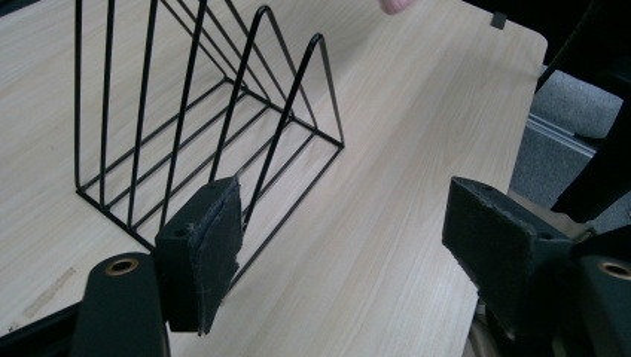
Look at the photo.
the rack seen at (201, 112) distance from viewpoint (inches): 13.6
pixel (396, 116) depth (inches): 14.9
pixel (545, 91) vs pixel (194, 124) nearer camera: pixel (194, 124)
farther from viewpoint pixel (368, 84) vs pixel (128, 146): pixel (368, 84)
pixel (582, 95) distance from lens (inches): 59.6
